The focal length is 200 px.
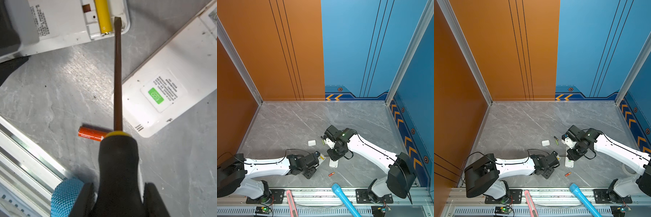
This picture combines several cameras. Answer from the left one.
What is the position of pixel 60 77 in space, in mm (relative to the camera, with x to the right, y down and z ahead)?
(-51, -32, 213)

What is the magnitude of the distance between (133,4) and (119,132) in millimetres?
120

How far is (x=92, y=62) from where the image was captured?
0.648ft

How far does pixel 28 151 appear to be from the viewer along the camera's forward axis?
0.882 ft

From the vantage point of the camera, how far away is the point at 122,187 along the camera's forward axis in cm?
8.1

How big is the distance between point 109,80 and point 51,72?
6.4 cm

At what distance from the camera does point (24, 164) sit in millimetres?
280

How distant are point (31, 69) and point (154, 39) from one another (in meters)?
0.134

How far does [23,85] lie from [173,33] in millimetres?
169

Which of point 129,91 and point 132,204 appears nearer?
point 132,204

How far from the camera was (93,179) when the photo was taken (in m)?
0.257

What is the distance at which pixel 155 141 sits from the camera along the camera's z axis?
21.5 centimetres

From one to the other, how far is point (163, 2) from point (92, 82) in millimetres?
99

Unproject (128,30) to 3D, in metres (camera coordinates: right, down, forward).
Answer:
(0.018, -0.068, 0.174)

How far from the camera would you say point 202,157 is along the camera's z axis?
209mm

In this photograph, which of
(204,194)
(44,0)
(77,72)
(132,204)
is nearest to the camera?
(132,204)

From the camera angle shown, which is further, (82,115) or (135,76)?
(82,115)

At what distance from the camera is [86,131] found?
0.223m

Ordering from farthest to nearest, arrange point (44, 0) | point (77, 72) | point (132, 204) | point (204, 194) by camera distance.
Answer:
point (204, 194) > point (77, 72) > point (44, 0) > point (132, 204)

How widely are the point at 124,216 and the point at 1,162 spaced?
0.263 meters

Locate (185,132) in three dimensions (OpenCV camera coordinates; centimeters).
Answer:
(7.9, 2.2, 20.3)

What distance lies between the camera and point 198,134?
20.0cm

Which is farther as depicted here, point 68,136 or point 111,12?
point 68,136
